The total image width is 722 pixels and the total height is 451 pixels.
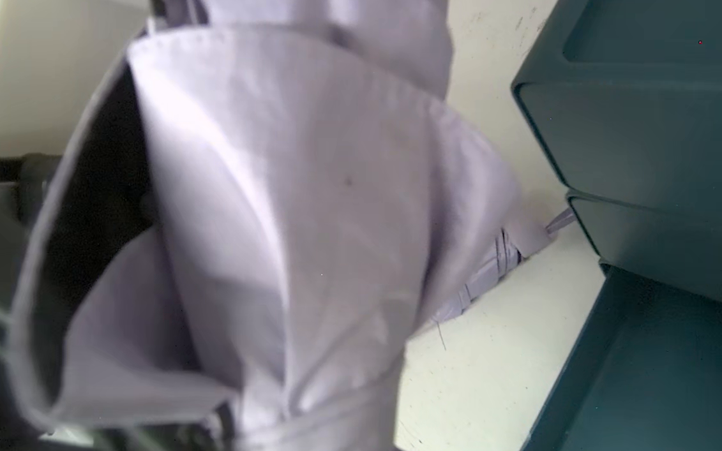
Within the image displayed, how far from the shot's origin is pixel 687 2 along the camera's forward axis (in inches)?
5.20

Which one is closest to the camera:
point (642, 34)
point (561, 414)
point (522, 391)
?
point (642, 34)

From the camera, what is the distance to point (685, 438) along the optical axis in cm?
26.2

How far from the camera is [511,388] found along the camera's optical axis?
0.321 m

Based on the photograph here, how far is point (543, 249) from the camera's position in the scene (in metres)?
0.350

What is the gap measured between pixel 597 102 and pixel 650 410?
0.696 ft

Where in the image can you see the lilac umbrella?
[315, 187]

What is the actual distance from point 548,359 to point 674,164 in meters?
0.198

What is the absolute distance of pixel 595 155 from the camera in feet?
0.547

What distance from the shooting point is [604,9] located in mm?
147

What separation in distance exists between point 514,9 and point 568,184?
339mm

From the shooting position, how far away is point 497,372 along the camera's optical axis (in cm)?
33.0

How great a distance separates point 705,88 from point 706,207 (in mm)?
58

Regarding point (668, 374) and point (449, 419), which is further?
point (449, 419)

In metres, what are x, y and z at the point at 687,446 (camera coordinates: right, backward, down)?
(0.175, -0.260, 0.113)

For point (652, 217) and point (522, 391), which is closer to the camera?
point (652, 217)

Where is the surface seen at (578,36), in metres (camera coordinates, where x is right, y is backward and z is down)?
(0.066, -0.148, -0.055)

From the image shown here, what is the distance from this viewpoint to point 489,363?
1.104 ft
